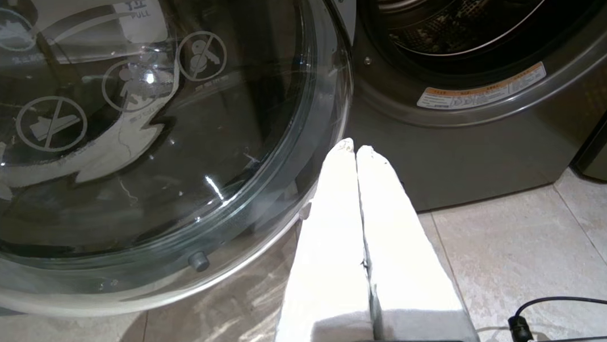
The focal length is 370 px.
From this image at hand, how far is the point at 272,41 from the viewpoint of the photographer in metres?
0.413

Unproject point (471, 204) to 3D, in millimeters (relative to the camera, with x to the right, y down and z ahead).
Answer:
(416, 83, 900)

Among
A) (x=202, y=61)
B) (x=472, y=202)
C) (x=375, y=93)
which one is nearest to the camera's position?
(x=202, y=61)

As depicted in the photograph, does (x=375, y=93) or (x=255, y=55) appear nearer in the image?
(x=255, y=55)

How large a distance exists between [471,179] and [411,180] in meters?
0.149

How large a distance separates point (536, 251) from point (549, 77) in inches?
15.24

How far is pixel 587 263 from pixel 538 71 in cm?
44.7

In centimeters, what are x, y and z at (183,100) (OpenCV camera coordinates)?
(-12.7, -7.4, 39.7)

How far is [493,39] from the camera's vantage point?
708mm

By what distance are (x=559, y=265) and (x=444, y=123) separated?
43.3 cm

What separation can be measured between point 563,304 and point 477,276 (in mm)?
171

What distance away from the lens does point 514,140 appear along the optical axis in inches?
29.10

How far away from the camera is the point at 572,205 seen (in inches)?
34.35

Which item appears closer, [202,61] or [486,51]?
[202,61]

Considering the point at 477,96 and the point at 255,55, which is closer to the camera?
the point at 255,55

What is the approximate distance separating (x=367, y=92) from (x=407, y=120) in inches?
3.79

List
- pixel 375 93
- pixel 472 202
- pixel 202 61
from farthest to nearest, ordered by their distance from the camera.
pixel 472 202, pixel 375 93, pixel 202 61

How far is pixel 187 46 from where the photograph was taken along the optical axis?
376 mm

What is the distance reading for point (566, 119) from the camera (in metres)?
0.722

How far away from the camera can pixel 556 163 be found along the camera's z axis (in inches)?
32.91

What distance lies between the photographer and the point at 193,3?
1.181 ft

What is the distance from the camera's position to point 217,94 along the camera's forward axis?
414 millimetres

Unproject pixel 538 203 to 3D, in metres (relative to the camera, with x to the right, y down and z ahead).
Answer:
(0.579, 0.079, 0.886)
